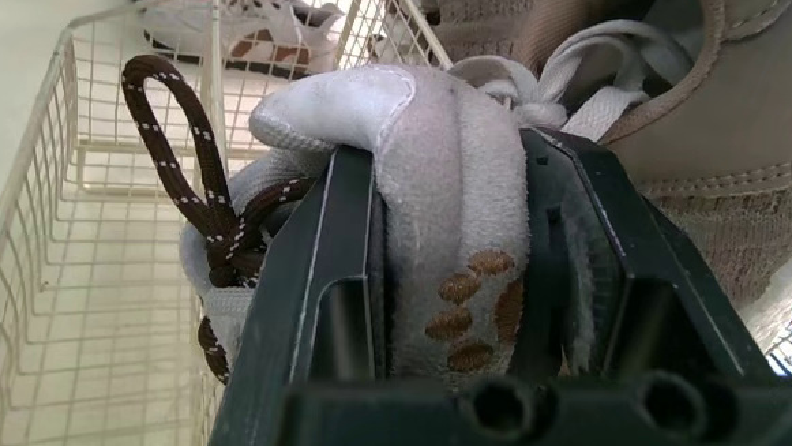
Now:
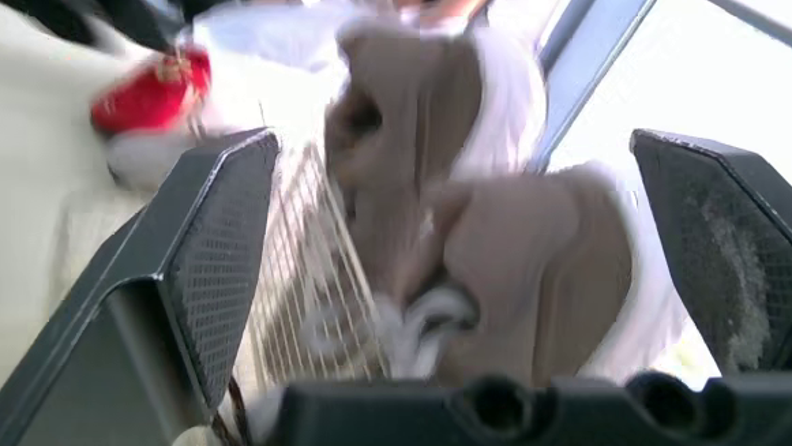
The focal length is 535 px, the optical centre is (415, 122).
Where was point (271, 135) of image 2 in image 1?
moved
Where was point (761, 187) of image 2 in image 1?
on the gripper
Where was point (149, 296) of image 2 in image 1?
on the gripper
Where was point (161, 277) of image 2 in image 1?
on the gripper
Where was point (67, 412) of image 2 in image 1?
on the gripper
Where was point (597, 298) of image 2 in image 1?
out of view
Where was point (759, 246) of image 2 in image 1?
on the gripper
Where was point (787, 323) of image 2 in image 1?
on the gripper
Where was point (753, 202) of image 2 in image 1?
on the gripper
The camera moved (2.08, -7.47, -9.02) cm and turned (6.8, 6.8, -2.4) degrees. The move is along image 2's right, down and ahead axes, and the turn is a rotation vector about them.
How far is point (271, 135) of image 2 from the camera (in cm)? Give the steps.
Same point in image 1: it moved, so can't triangulate
Estimated depth: about 10.1 cm
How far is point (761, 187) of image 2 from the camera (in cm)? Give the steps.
Same point in image 1: it moves with the camera, so can't triangulate
Estimated depth: about 7.1 cm
